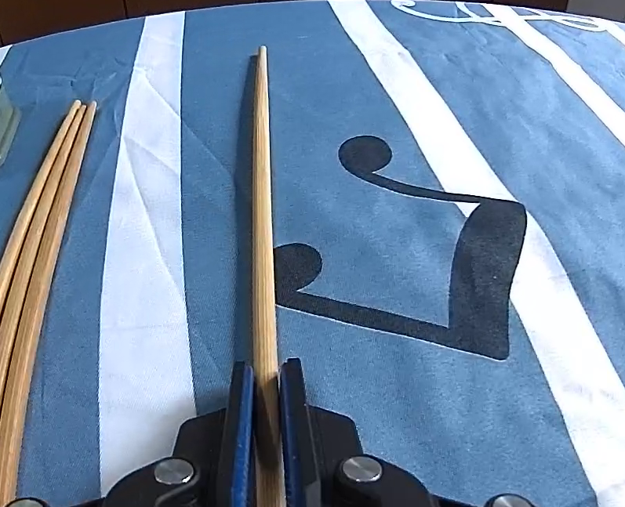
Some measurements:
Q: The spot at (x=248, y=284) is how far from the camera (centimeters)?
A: 15.4 centimeters
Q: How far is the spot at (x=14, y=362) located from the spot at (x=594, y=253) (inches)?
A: 8.3 inches
